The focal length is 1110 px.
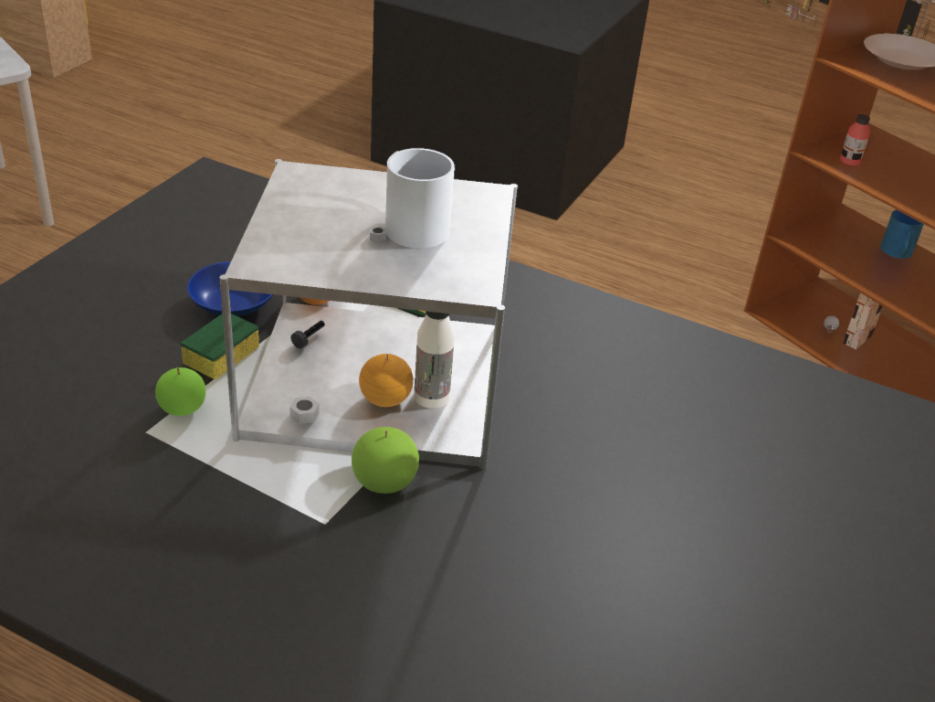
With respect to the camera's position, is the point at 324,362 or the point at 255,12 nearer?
the point at 324,362

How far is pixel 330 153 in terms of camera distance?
139.79 inches

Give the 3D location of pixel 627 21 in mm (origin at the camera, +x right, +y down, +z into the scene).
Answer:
(475, -976, 3289)

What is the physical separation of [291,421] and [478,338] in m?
0.310

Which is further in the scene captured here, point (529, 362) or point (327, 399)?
point (529, 362)

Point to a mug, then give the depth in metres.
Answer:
(418, 199), 1.282 metres

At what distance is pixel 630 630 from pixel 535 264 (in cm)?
199.3

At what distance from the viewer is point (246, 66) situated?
4.021 m

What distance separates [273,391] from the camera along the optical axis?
145.0cm

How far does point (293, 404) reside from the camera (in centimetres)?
140.7

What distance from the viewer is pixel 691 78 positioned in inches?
166.29

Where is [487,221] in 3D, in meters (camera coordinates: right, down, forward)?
(0.024, -0.161, 1.383)

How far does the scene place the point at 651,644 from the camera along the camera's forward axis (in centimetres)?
119.2

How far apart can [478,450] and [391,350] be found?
0.226 meters

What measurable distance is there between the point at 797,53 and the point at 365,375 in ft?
11.915

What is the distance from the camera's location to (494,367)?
4.223ft

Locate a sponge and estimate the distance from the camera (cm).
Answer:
(212, 347), 148.0 cm

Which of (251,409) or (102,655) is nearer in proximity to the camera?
(102,655)

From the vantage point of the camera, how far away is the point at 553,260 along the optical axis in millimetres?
3145
